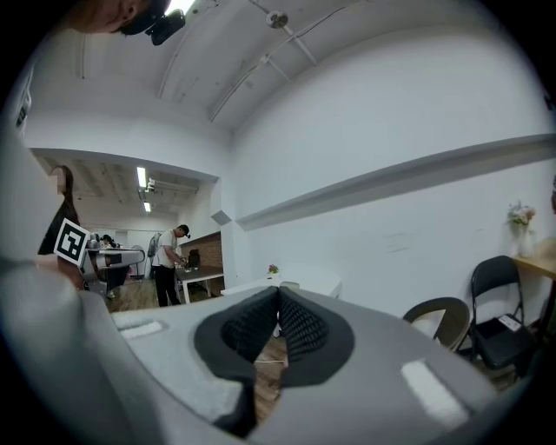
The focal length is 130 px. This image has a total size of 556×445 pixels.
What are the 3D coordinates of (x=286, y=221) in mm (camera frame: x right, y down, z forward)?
(68, -2, 1372)

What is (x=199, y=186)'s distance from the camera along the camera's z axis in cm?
332.3

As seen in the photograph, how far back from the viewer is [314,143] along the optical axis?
1.005 meters

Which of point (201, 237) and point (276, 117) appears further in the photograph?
point (201, 237)

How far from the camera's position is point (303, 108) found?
42.89 inches

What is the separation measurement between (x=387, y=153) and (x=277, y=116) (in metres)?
1.295

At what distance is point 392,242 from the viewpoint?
74.0cm

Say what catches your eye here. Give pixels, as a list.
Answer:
- case [288, 284]

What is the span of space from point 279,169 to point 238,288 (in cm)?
117.7

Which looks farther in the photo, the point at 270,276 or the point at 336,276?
the point at 270,276

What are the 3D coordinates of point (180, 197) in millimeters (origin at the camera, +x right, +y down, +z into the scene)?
(-3890, -925, 4374)

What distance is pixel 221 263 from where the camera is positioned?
7.811 feet

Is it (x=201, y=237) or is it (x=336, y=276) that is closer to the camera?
(x=336, y=276)

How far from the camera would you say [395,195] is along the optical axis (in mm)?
739

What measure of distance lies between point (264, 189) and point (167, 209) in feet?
21.377

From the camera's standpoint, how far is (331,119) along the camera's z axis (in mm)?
899

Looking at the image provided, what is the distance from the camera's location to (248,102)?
1.550 metres

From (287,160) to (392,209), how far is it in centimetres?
98.3
